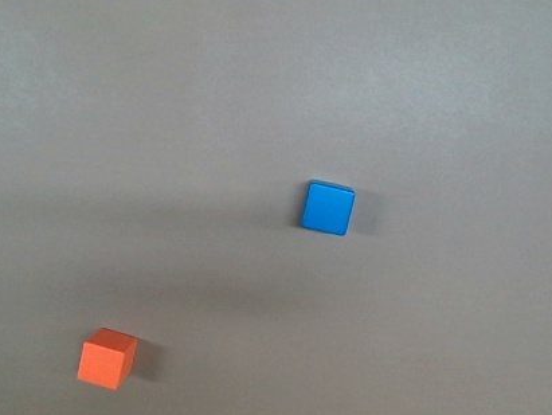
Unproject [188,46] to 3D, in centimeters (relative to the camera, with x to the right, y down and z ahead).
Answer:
(-9.7, -17.8, 59.8)

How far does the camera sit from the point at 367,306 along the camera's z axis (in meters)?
0.62

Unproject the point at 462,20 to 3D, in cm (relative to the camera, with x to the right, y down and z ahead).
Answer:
(20.2, -20.1, 56.8)

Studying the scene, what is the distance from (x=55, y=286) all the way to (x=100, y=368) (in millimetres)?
120

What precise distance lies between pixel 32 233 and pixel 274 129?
32.0 centimetres

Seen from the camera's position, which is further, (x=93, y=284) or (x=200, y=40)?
(x=93, y=284)

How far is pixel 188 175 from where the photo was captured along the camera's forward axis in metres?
0.62

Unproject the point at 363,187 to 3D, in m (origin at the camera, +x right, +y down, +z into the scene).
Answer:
(0.101, -0.023, 0.601)

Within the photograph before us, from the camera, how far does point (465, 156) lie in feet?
1.92

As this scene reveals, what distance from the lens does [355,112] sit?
23.27 inches

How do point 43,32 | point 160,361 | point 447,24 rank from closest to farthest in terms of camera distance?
point 447,24, point 43,32, point 160,361

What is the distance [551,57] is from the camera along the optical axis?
56.5 centimetres

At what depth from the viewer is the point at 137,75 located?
1.990ft

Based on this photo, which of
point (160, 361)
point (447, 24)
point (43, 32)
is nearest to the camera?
point (447, 24)

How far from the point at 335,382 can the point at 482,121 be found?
0.36 m

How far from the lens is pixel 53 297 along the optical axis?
650 millimetres

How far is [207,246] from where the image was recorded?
0.63m

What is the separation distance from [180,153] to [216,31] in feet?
0.46

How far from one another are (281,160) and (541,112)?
295 millimetres

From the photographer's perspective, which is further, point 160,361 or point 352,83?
point 160,361

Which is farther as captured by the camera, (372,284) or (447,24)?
(372,284)

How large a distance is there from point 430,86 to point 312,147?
146mm

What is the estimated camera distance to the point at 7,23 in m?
0.61
